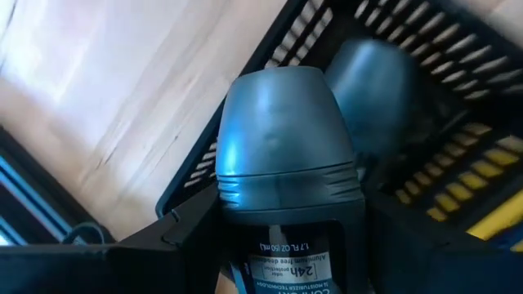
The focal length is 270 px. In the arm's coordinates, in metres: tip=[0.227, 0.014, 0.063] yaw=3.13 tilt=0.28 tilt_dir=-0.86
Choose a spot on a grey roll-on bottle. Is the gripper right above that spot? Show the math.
Grey roll-on bottle: at (288, 175)
Where the gripper would land: (287, 195)
Gap right in the image ≈ 0.004 m
Gap up in the image ≈ 0.016 m
Image right, in the arm's axes = (cos(yaw), sin(yaw)) = (cos(3.13), sin(3.13)) = (-1.000, 0.012)
Image up, in the arm's axes = (-sin(yaw), cos(yaw)) = (-0.012, -1.000)
Move = gap right × image right + gap up × image up = 0.004 × (-1.000, 0.012) + 0.016 × (-0.012, -1.000) = (-0.004, -0.016) m
New position = tip + move = (0.227, 0.014) + (-0.004, -0.016) = (0.223, -0.002) m
Distance to move = √((-0.004)² + (-0.016)²) = 0.016 m
Lined up (within 0.02 m)? 0.016 < 0.02, so yes
